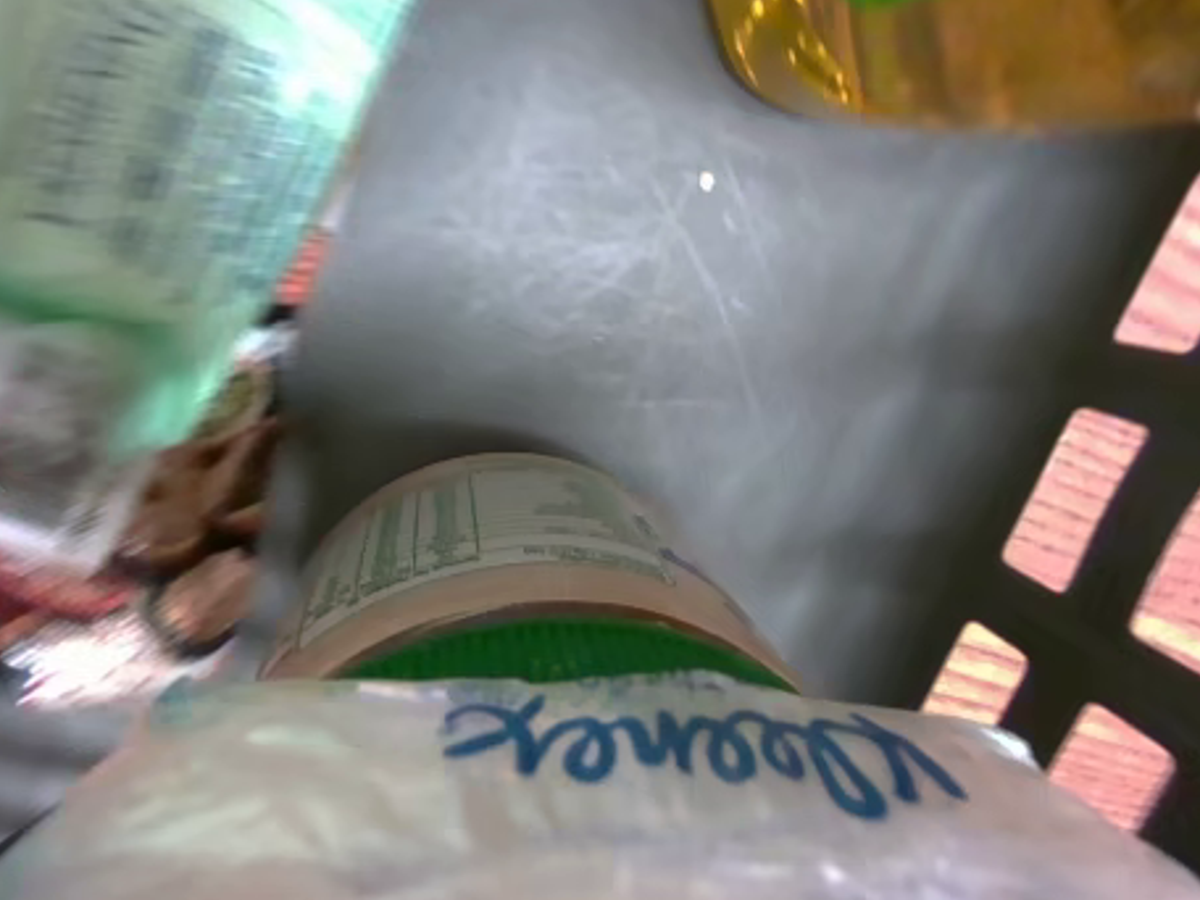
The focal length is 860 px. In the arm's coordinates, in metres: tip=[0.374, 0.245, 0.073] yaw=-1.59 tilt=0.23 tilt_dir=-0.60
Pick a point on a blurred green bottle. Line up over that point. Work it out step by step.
Blurred green bottle: at (82, 169)
Going straight down, the gripper lands at: (489, 590)
Gap right in the image ≈ -0.037 m
Gap up in the image ≈ 0.062 m
Image right, in the arm's axes = (cos(yaw), sin(yaw)) = (cos(-1.59), sin(-1.59)) = (-0.019, -1.000)
Image up, in the arm's axes = (-sin(yaw), cos(yaw)) = (1.000, -0.019)
Move = gap right × image right + gap up × image up = -0.037 × (-0.019, -1.000) + 0.062 × (1.000, -0.019) = (0.063, 0.036) m
New position = tip + move = (0.374, 0.245) + (0.063, 0.036) = (0.437, 0.281) m
Distance to move = √(0.063² + 0.036²) = 0.073 m
Lined up before moving (within 0.02 m)? 0.073 ≥ 0.02, so no
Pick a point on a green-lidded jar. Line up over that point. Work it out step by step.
Green-lidded jar: at (475, 556)
Going straight down, the gripper lands at: (489, 590)
Gap right in the image ≈ -0.005 m
Gap up in the image ≈ 0.024 m
Image right, in the arm's axes = (cos(yaw), sin(yaw)) = (cos(-1.59), sin(-1.59)) = (-0.019, -1.000)
Image up, in the arm's axes = (-sin(yaw), cos(yaw)) = (1.000, -0.019)
Move = gap right × image right + gap up × image up = -0.005 × (-0.019, -1.000) + 0.024 × (1.000, -0.019) = (0.024, 0.005) m
New position = tip + move = (0.374, 0.245) + (0.024, 0.005) = (0.398, 0.250) m
Distance to move = √(0.024² + 0.005²) = 0.025 m
Lined up before moving (within 0.02 m)? 0.025 ≥ 0.02, so no
